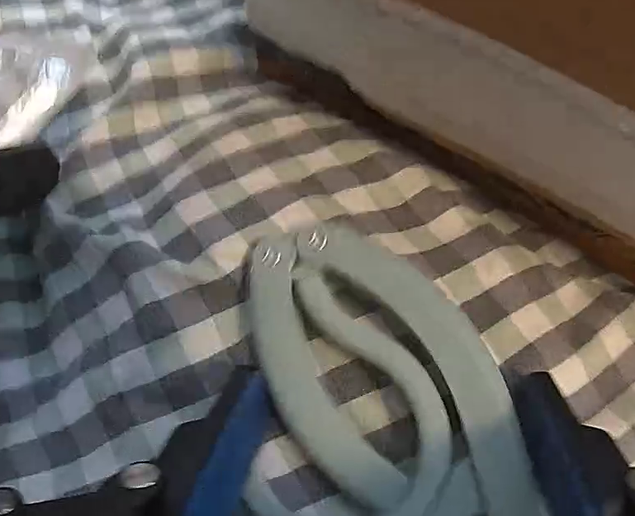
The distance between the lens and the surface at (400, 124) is 14.9 cm.
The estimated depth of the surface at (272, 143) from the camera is 15.5 cm.
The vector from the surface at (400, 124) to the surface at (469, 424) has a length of 9.0 cm.
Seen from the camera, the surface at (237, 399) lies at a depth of 10.3 cm.
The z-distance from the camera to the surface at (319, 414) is 11.0 cm.
